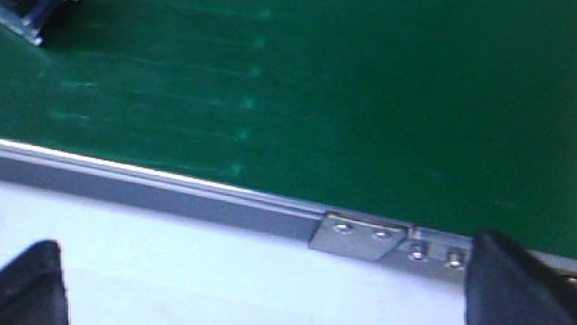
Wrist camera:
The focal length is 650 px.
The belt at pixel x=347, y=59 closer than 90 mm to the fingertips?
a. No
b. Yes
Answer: a. No
